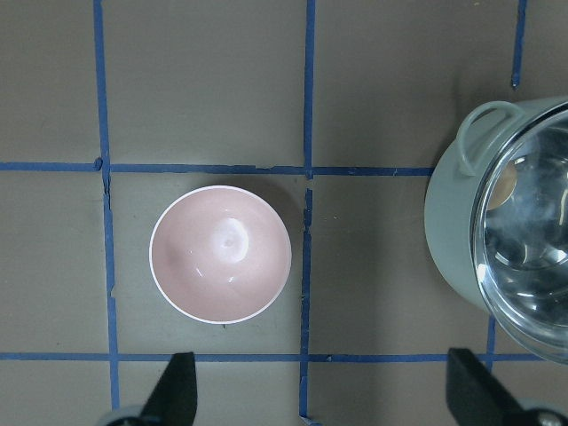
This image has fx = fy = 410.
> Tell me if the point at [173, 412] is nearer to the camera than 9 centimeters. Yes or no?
No
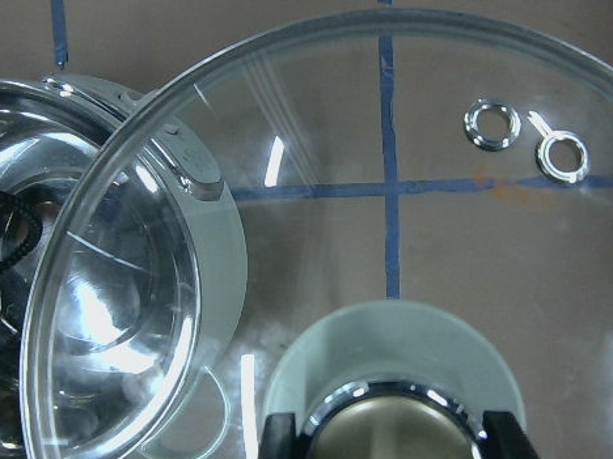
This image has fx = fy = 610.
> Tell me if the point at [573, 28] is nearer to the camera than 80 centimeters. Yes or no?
Yes
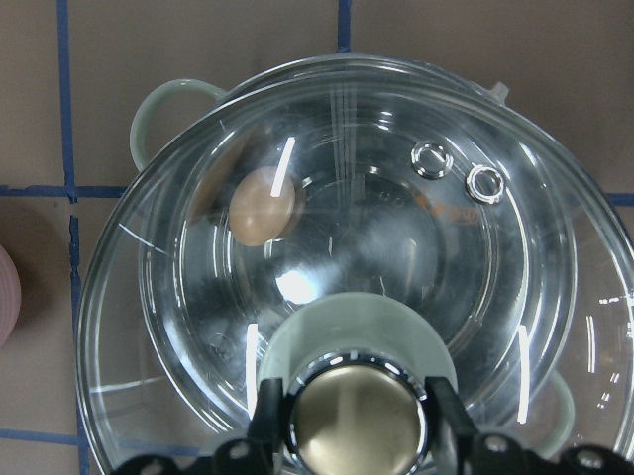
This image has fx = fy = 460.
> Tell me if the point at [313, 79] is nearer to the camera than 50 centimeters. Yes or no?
Yes
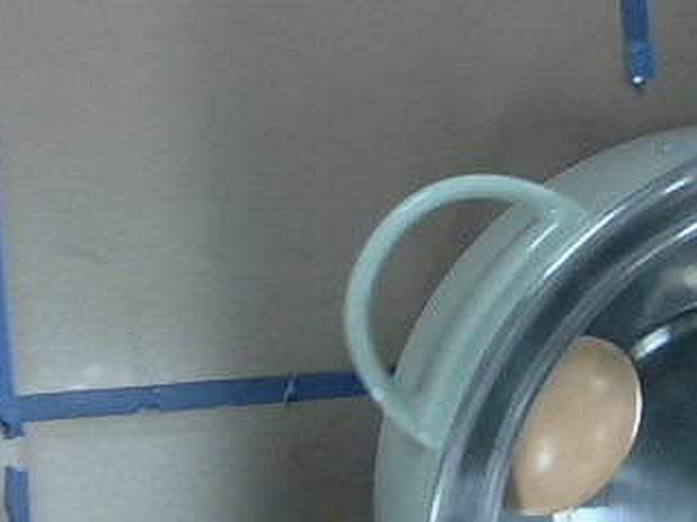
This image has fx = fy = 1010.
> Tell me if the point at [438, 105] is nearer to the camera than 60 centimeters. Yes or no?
Yes
